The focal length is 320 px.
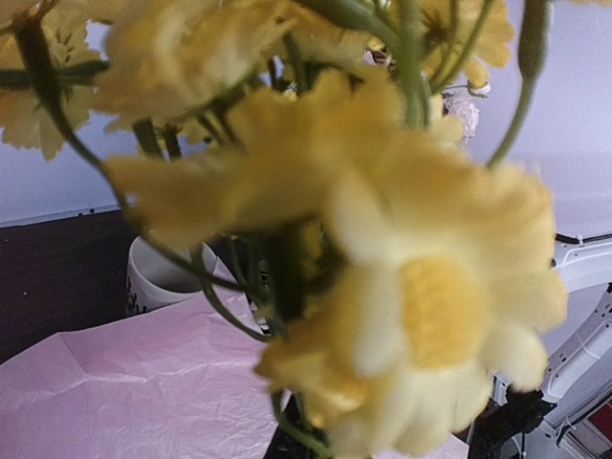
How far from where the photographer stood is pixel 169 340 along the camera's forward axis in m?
0.29

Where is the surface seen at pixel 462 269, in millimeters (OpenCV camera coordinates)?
(26, 5, 52)

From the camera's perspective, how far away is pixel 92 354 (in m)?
0.27

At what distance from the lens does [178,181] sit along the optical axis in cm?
5.9

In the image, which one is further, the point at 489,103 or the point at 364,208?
the point at 489,103

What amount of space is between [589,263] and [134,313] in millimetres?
498

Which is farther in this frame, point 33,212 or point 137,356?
point 33,212

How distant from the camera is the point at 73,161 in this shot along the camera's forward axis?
399mm

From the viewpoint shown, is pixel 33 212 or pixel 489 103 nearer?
pixel 33 212

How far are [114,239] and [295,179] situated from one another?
499 millimetres

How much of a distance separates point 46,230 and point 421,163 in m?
0.53

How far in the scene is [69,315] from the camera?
30.6 centimetres

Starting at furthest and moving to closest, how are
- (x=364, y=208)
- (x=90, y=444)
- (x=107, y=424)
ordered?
(x=107, y=424) → (x=90, y=444) → (x=364, y=208)

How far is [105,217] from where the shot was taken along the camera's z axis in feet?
1.53

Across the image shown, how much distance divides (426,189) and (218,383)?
0.35 metres

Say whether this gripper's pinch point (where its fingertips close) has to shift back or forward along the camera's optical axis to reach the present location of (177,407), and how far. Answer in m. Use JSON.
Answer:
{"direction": "forward", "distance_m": 0.201}

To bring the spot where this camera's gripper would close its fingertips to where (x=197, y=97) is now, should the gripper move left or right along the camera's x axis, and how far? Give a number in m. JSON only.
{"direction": "left", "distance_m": 0.022}

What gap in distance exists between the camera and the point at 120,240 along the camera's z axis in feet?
1.47

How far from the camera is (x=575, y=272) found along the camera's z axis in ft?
0.92

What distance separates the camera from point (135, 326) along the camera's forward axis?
0.863 ft

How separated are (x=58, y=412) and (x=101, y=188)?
385 mm

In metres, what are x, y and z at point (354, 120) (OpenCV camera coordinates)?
(0.007, -0.020, 0.050)

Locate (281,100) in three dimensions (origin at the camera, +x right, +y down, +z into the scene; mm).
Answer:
(-6, -24, 52)

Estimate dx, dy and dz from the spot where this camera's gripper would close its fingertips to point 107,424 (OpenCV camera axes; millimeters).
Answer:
(-206, 131, 145)

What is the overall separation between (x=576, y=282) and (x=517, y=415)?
0.897 feet

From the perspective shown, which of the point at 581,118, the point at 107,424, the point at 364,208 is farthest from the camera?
the point at 581,118

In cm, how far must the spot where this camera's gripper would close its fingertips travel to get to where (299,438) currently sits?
2.9
